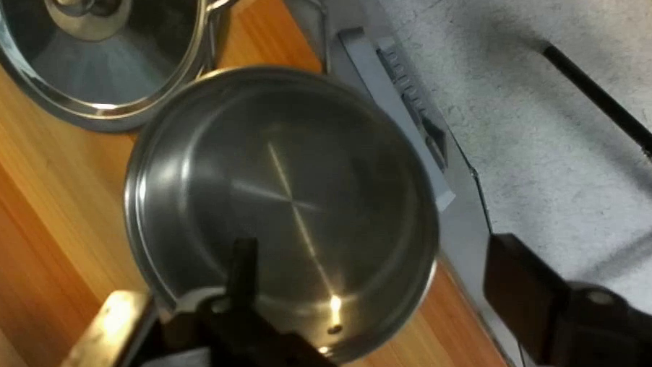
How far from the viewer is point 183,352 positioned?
3.94 inches

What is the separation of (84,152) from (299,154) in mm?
91

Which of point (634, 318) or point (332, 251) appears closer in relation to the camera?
point (634, 318)

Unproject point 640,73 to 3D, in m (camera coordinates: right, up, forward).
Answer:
(0.366, 0.128, 0.653)

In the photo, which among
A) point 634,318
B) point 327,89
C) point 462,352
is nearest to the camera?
point 634,318

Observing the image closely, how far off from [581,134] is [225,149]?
0.625 m

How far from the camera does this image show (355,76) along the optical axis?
0.277 m

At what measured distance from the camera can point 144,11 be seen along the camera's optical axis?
18.0 centimetres

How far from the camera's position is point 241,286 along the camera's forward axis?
4.94 inches

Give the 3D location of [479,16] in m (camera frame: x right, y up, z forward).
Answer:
(0.187, 0.204, 0.677)

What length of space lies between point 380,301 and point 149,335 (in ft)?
0.275

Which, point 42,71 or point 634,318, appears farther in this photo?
point 42,71

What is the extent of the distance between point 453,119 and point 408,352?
1.834ft

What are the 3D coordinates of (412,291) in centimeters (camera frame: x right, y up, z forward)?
(2.5, -3.2, 15.7)

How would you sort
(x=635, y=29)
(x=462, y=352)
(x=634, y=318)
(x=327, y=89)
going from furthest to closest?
(x=635, y=29), (x=462, y=352), (x=327, y=89), (x=634, y=318)

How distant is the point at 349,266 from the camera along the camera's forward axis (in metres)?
0.169

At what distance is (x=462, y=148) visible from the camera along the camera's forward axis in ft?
2.360

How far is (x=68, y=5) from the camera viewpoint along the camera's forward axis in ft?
0.577

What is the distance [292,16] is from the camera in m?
0.170

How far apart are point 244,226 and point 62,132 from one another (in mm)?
83

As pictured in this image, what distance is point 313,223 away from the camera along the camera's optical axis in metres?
0.174

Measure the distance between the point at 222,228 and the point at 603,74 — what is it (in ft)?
2.041

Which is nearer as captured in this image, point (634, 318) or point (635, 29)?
point (634, 318)
